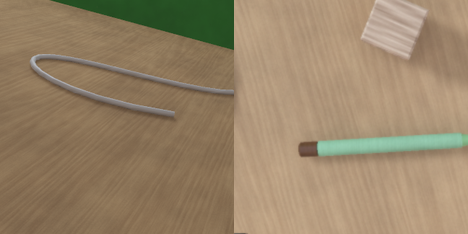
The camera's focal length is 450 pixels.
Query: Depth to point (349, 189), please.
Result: About 30.9 centimeters
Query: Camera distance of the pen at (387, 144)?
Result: About 29.3 centimeters
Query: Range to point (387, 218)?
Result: About 30.8 centimeters
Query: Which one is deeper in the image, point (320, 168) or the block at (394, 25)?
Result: Point (320, 168)
